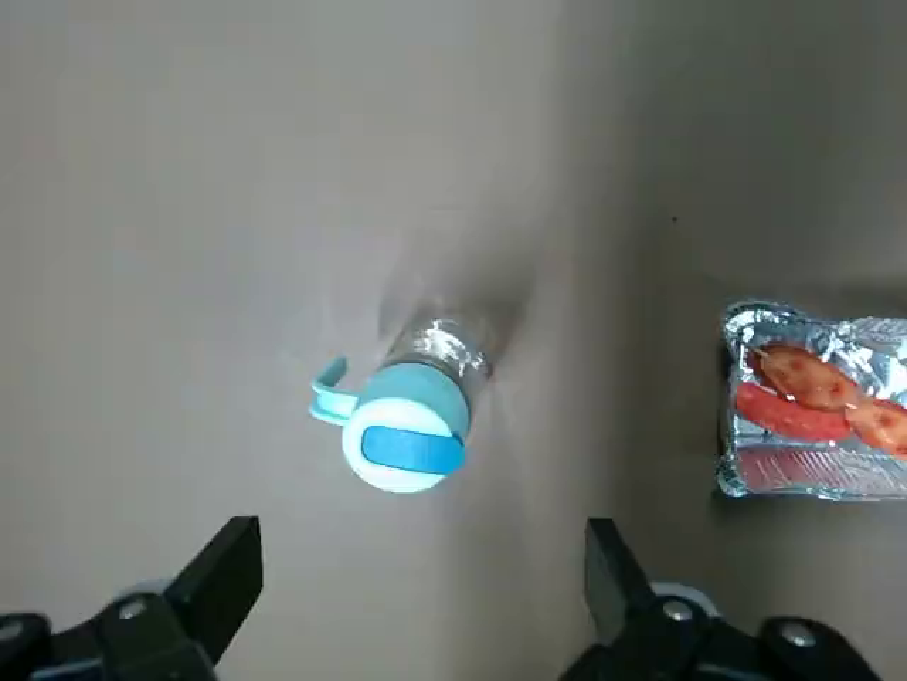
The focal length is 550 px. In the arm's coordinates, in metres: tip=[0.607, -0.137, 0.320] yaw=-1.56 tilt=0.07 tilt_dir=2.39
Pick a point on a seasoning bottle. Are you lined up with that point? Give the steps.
Seasoning bottle: pixel (413, 420)
Spot straight below the gripper: (463, 373)
Gap right in the picture ≈ -0.022 m
Gap up in the picture ≈ -0.009 m
Picture right, in the arm's axes = (cos(yaw), sin(yaw)) = (cos(-1.56), sin(-1.56)) = (0.011, -1.000)
Picture up, in the arm's axes = (-sin(yaw), cos(yaw)) = (1.000, 0.011)
Move = gap right × picture right + gap up × picture up = -0.022 × (0.011, -1.000) + (-0.009) × (1.000, 0.011) = (-0.009, 0.022) m
New position = tip + move = (0.607, -0.137) + (-0.009, 0.022) = (0.598, -0.115) m
Distance to move = √((-0.009)² + 0.022²) = 0.024 m
Lined up (within 0.02 m)? 0.024 ≥ 0.02, so no
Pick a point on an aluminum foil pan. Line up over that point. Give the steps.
Aluminum foil pan: pixel (815, 420)
Spot straight below the gripper: (463, 373)
Gap right in the picture ≈ 0.288 m
Gap up in the picture ≈ -0.065 m
Picture right, in the arm's axes = (cos(yaw), sin(yaw)) = (cos(-1.56), sin(-1.56)) = (0.011, -1.000)
Picture up, in the arm's axes = (-sin(yaw), cos(yaw)) = (1.000, 0.011)
Move = gap right × picture right + gap up × picture up = 0.288 × (0.011, -1.000) + (-0.065) × (1.000, 0.011) = (-0.062, -0.289) m
New position = tip + move = (0.607, -0.137) + (-0.062, -0.289) = (0.545, -0.426) m
Distance to move = √((-0.062)² + (-0.289)²) = 0.296 m
Already lined up (within 0.02 m)? 0.296 ≥ 0.02, so no
